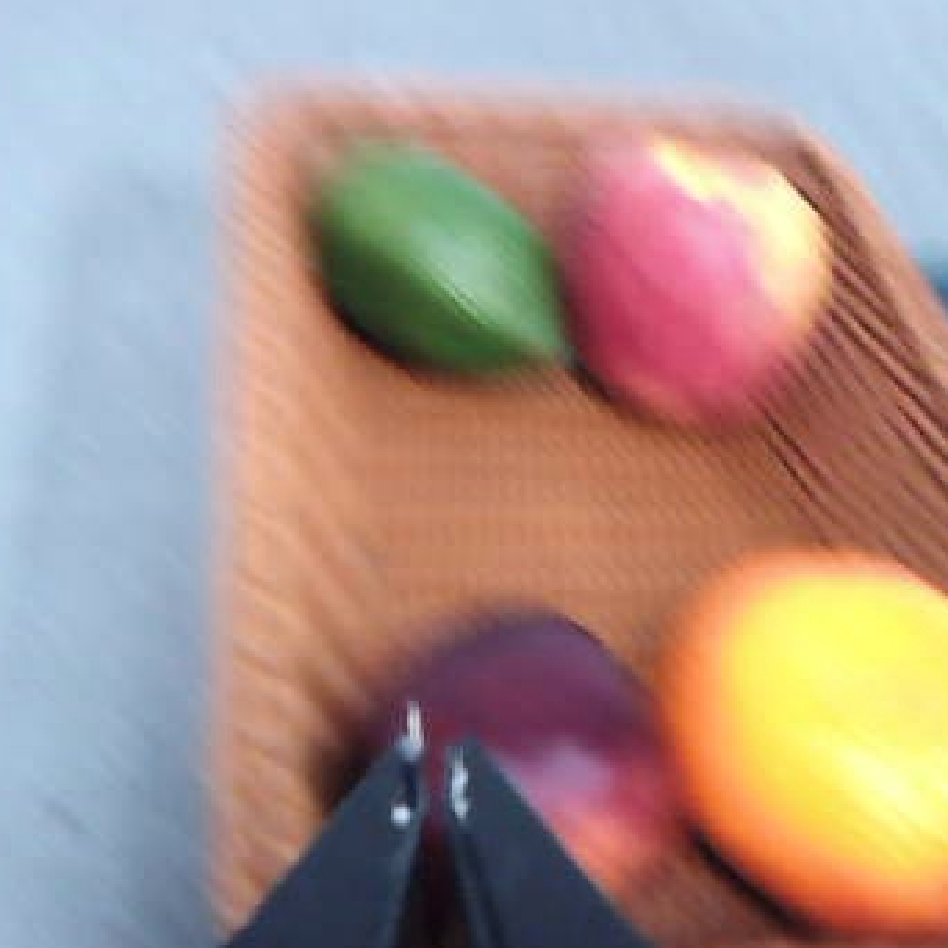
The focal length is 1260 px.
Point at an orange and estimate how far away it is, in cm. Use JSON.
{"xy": [869, 749], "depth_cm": 24.1}
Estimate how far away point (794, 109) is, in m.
0.573
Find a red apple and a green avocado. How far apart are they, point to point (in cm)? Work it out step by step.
Red apple: pixel (697, 256), depth ~ 34.1 cm
Green avocado: pixel (431, 264), depth ~ 35.6 cm
Difference across the image ~ 7.2 cm
Depth difference = 35.6 - 34.1 = 1.5 cm
Straight-line distance = sqrt(difference across the image**2 + depth difference**2) = sqrt(7.2**2 + 1.5**2) = 7.4 cm
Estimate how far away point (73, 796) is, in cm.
29.1
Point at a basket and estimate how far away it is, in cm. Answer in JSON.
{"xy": [395, 500], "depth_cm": 35.5}
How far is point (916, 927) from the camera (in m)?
0.240
